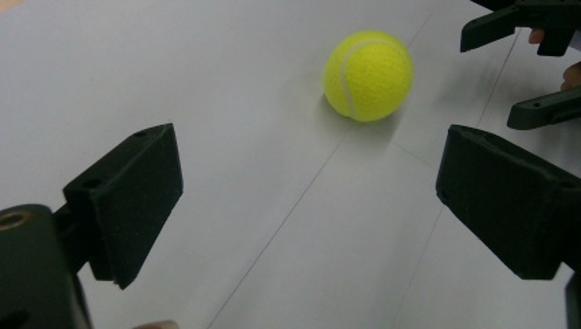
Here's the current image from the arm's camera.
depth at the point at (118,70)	24.0cm
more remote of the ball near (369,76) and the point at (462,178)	the ball near (369,76)
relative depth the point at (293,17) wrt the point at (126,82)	6.8cm
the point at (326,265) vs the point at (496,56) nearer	the point at (326,265)
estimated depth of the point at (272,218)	20.3cm
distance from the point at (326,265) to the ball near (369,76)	12.9cm
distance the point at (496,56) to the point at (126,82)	36.8cm
